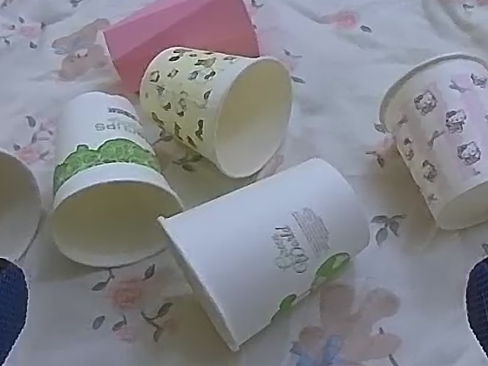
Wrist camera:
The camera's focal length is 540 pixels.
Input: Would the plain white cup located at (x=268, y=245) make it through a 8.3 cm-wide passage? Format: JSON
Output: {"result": true}
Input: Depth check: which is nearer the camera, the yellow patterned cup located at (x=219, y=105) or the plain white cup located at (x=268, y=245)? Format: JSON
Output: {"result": "plain white cup"}
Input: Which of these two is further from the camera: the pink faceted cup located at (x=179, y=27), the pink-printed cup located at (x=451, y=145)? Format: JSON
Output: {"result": "pink faceted cup"}
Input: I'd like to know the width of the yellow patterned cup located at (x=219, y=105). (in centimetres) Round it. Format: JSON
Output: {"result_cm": 6}
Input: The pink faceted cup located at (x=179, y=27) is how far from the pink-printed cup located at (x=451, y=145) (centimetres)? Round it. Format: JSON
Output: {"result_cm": 19}
